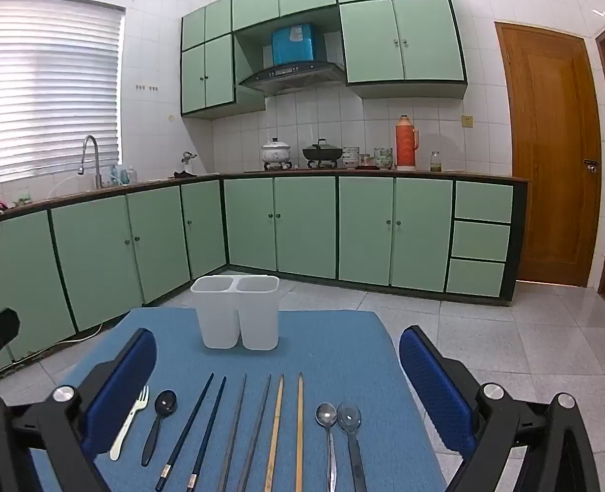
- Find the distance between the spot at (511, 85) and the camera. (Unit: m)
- The z-distance from the camera to the spot at (511, 85) is 1.650 m.
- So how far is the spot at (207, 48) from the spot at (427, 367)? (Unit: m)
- Going straight from the spot at (207, 48) to the spot at (427, 367) covers 2.873 m.
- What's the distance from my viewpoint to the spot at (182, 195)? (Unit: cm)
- From the viewpoint of this photo, the spot at (182, 195) is 196.9 cm away.
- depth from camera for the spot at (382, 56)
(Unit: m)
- The camera is separated from the spot at (382, 56) by 1.640 m.
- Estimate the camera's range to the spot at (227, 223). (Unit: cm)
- The range from the camera to the spot at (227, 223) is 240.7 cm.
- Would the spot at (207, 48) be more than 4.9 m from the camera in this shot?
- No.
